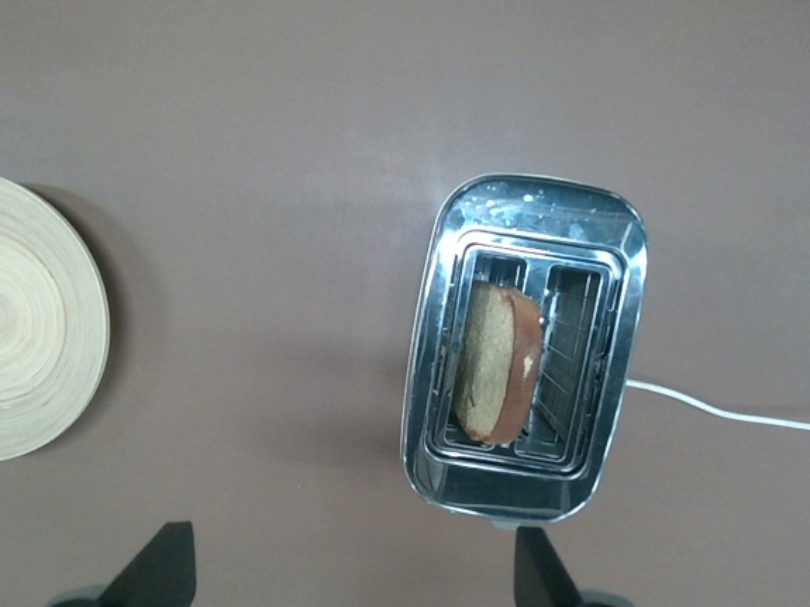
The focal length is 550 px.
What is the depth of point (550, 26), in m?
0.524
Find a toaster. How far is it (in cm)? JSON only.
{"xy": [557, 240], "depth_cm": 37.1}
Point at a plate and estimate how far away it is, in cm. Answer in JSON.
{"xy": [24, 303], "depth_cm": 58.1}
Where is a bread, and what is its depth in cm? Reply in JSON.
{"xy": [500, 338], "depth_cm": 35.7}
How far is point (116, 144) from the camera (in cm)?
56.1
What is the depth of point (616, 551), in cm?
59.4
